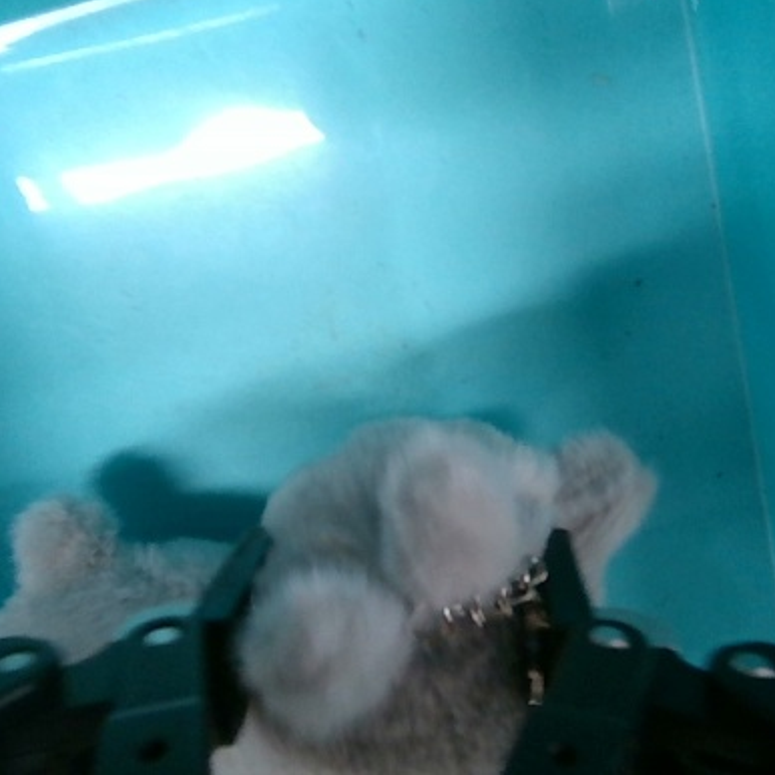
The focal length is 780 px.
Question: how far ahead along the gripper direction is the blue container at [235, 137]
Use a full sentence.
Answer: Ignoring sideways offset, the blue container at [235, 137] is ahead of the fingertips along the tool axis by 3.7 centimeters.

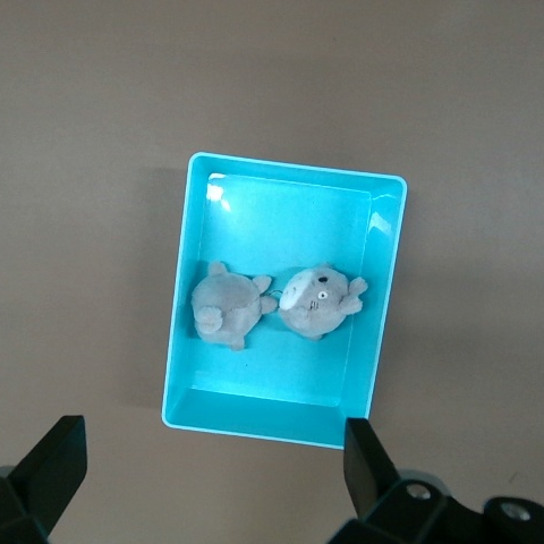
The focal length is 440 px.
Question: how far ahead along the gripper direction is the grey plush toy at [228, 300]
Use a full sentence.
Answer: Ignoring sideways offset, the grey plush toy at [228, 300] is ahead of the fingertips along the tool axis by 37.5 centimeters.

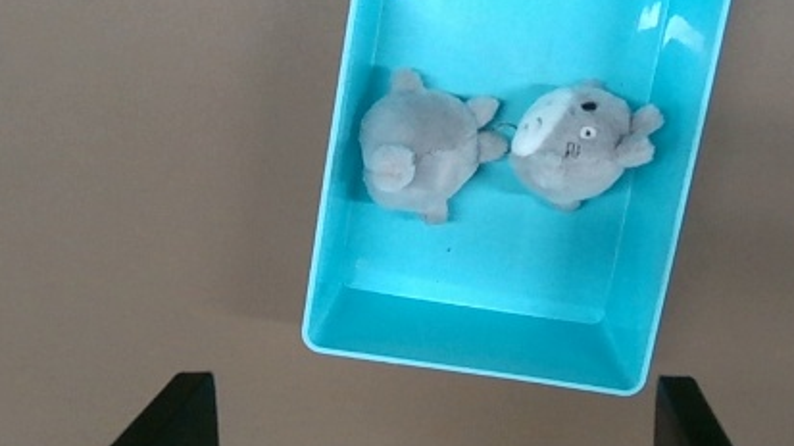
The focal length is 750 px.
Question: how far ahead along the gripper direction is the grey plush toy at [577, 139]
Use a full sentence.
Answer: Ignoring sideways offset, the grey plush toy at [577, 139] is ahead of the fingertips along the tool axis by 36.5 centimeters.

